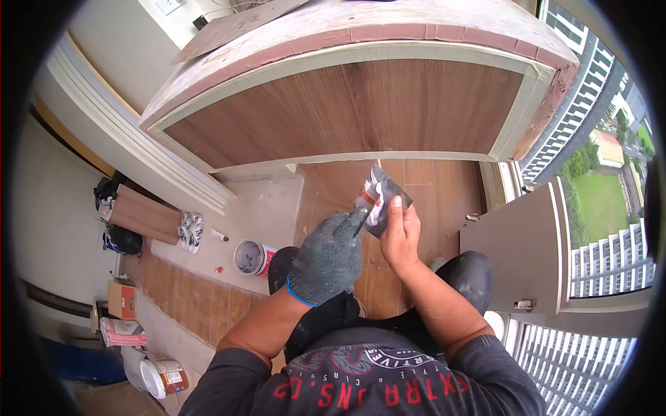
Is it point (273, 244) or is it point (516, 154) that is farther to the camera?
point (273, 244)

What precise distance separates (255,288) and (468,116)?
1.12 meters

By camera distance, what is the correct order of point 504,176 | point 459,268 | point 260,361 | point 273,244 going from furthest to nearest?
point 273,244
point 504,176
point 459,268
point 260,361

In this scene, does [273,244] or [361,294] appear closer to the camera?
[361,294]

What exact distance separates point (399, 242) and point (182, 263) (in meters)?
1.50

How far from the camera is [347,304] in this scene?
18.93 inches

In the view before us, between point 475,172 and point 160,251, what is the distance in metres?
2.26

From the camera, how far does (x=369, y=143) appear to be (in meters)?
0.34

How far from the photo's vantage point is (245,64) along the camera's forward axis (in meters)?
0.20

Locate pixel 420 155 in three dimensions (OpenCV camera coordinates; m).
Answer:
(0.144, -0.095, 0.342)

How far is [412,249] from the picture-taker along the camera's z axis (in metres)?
0.32

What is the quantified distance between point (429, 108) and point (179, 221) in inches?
64.32

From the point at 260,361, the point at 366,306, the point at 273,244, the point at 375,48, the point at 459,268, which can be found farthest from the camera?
the point at 273,244

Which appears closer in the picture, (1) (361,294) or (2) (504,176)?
(2) (504,176)

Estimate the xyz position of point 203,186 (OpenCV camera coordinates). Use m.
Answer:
(-0.753, -0.133, 1.022)

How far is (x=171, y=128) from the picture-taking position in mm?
309

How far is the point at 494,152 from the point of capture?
0.934 feet

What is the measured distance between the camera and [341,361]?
0.830 ft

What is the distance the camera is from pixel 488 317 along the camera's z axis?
49.2 centimetres

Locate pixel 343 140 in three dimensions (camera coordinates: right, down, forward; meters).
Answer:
(0.011, -0.116, 0.344)

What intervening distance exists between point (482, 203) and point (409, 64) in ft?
2.79

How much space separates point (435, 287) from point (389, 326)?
0.569 ft

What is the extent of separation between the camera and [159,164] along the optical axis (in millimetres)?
739
